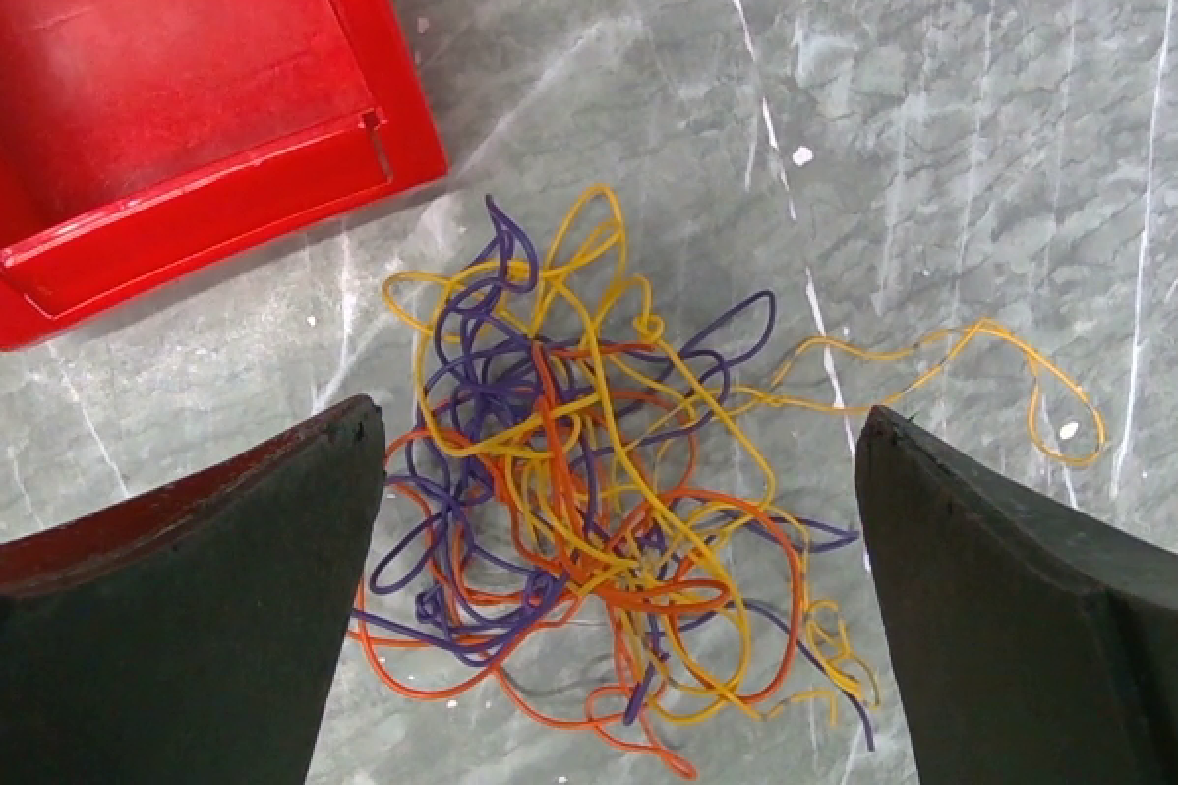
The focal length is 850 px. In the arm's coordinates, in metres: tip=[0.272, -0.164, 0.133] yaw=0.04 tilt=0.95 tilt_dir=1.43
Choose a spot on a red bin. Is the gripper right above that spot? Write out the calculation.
Red bin: at (120, 77)
Spot straight below the gripper: (546, 388)
Error right in the picture ≈ -0.122 m
Error up in the picture ≈ 0.087 m
Picture right, in the arm's axes = (cos(yaw), sin(yaw)) = (cos(0.04), sin(0.04)) = (0.999, 0.040)
Picture up, in the arm's axes = (-sin(yaw), cos(yaw)) = (-0.040, 0.999)
Move = error right × picture right + error up × picture up = -0.122 × (0.999, 0.040) + 0.087 × (-0.040, 0.999) = (-0.125, 0.082) m
Goal = tip + move = (0.272, -0.164) + (-0.125, 0.082) = (0.147, -0.082) m
Length of the move = √((-0.125)² + 0.082²) = 0.149 m
Lined up (within 0.02 m)? 0.149 ≥ 0.02, so no
